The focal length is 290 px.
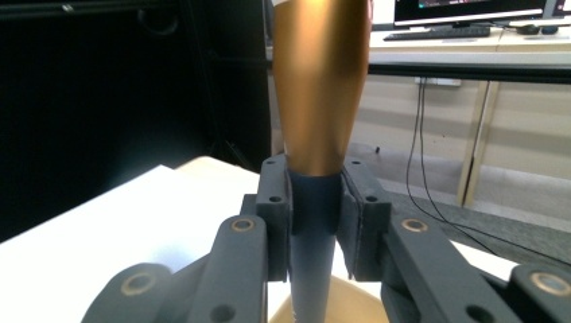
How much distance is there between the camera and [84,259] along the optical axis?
0.390m

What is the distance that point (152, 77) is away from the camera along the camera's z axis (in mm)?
1302

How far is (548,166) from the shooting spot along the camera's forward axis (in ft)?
3.670

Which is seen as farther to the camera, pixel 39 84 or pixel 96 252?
pixel 39 84

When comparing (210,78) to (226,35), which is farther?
(210,78)

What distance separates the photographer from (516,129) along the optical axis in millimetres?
1120

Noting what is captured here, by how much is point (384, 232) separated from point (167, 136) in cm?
147.5

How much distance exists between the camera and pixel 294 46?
66 millimetres

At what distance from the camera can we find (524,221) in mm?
1287

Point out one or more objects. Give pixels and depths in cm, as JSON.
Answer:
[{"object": "copper ferrule", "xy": [321, 88], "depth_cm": 7.0}]

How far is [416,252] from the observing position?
0.058 m

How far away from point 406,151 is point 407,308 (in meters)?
1.471

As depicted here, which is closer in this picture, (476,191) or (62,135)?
(62,135)

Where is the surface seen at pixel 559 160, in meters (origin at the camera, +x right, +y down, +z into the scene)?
(1.030, 0.000, 1.091)

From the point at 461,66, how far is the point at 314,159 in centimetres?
91.5

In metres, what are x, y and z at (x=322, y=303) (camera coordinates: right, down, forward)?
(0.016, 0.061, 0.124)

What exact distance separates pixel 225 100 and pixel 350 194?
4.867ft

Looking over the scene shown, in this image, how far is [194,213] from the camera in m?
0.453
